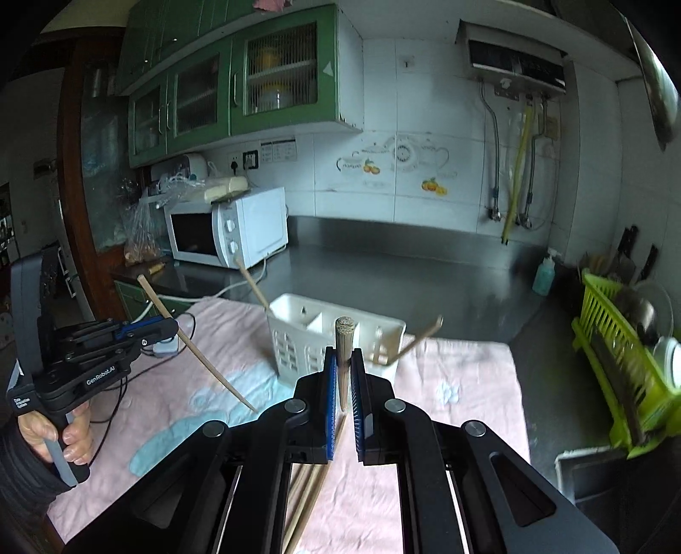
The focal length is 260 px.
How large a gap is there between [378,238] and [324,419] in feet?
3.240

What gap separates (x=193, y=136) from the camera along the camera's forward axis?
727 mm

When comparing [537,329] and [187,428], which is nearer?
[187,428]

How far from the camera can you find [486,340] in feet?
1.747

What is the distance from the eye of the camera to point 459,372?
433 mm

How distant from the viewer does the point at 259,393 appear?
40.4 centimetres

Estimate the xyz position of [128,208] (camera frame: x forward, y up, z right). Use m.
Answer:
(0.957, 0.410, -1.068)

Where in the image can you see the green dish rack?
(617, 362)

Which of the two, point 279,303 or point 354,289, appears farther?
point 354,289

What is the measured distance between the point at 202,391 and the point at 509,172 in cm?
111.4

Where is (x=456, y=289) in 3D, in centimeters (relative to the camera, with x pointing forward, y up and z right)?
(74.9, 0.0, 35.8)

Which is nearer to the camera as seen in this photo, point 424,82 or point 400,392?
point 400,392

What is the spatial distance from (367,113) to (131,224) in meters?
1.184

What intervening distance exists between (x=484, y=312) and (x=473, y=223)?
0.417m

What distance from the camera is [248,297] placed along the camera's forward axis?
0.707 meters

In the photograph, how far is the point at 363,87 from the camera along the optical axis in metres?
0.764

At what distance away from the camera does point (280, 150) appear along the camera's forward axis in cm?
98.2

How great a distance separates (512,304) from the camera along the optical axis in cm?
67.0
